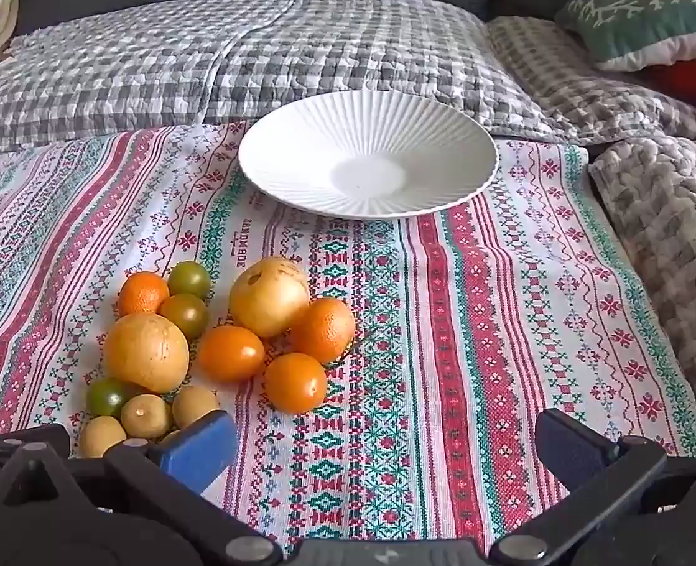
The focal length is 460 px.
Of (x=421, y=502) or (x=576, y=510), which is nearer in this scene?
(x=576, y=510)

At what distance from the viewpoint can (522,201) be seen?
0.372 m

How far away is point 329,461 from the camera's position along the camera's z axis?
0.221 metres

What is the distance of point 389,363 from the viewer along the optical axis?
264 mm

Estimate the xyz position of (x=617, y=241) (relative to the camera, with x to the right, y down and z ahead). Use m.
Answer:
(0.224, -0.037, 0.340)

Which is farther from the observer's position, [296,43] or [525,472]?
[296,43]

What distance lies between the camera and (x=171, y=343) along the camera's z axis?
0.235 meters

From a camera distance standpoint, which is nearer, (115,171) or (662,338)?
(662,338)

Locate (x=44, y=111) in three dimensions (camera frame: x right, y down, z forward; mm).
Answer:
(-381, -216, 457)

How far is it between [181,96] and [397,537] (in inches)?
18.00

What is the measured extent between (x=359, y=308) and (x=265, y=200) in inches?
5.26

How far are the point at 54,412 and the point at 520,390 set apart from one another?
27.5cm

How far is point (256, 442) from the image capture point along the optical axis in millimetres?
233

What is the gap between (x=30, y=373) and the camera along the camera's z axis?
24.9 cm

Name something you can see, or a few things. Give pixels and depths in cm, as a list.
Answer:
- white ribbed plate (290, 162): 38.2 cm

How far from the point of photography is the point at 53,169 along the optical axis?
42.7 centimetres

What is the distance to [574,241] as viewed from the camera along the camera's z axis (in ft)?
1.119

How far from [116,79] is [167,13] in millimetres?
348
